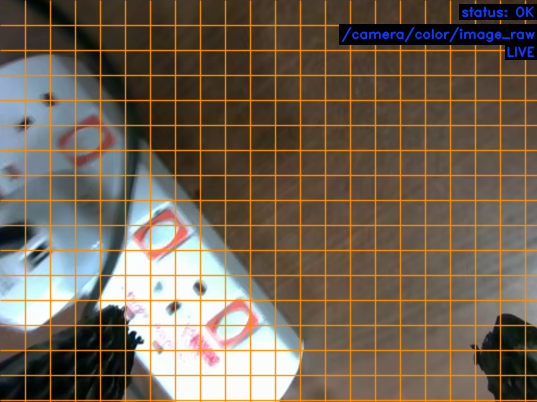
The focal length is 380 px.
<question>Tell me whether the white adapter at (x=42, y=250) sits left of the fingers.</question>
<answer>yes</answer>
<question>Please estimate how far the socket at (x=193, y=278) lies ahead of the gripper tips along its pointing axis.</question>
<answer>7.3cm</answer>
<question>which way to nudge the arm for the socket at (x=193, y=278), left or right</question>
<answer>left</answer>
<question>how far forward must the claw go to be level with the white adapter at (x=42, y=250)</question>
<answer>5.2cm</answer>
